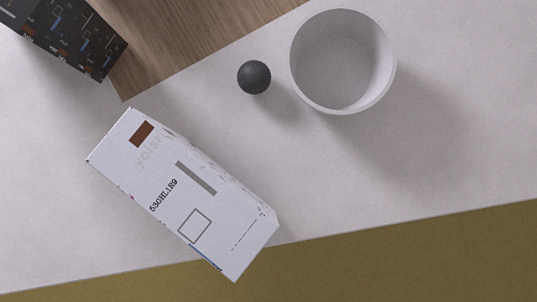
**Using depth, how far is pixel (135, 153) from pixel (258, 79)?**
Around 219 mm.

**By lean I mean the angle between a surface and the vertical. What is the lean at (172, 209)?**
Around 90°.

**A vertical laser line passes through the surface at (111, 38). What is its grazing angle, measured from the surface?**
Around 0°.

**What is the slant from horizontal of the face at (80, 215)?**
Around 0°.

